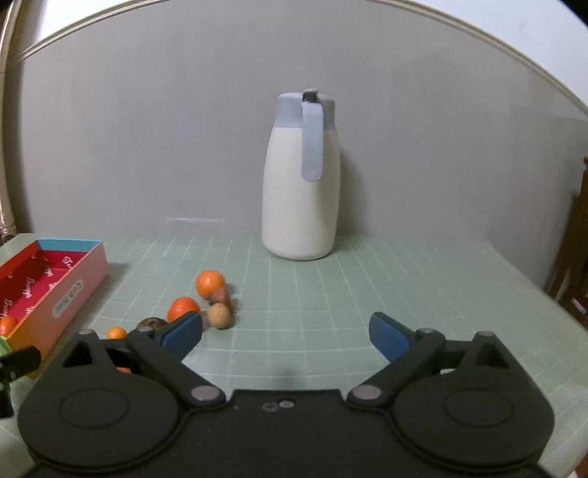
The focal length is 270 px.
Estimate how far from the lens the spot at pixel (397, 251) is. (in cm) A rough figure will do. Approximately 49 cm.
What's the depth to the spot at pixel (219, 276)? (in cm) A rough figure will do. 33 cm or so.
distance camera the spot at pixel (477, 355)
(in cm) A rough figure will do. That's 7 cm.
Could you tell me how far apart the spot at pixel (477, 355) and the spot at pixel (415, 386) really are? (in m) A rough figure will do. They're about 0.03 m apart.
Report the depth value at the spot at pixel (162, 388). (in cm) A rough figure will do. Maybe 5 cm.
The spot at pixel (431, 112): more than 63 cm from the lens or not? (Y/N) N
